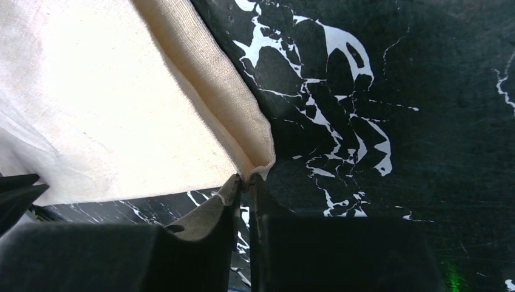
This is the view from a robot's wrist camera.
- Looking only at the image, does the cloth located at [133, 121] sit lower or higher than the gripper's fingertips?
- Higher
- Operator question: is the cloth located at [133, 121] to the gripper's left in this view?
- Yes
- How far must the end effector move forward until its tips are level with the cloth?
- Approx. 52 mm
